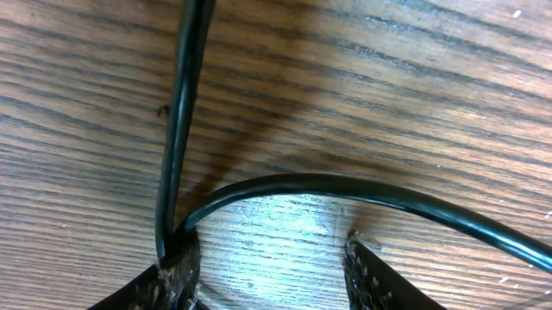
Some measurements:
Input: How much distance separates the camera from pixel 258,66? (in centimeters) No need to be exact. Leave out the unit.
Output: 7
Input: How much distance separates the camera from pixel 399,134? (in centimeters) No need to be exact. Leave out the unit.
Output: 7
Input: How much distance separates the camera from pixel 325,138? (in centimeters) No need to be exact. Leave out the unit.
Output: 7
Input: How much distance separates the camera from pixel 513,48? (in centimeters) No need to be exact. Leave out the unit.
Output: 6
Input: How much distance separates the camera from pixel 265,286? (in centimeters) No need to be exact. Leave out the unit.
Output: 10
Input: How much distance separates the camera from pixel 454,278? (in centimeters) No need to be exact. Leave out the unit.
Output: 10
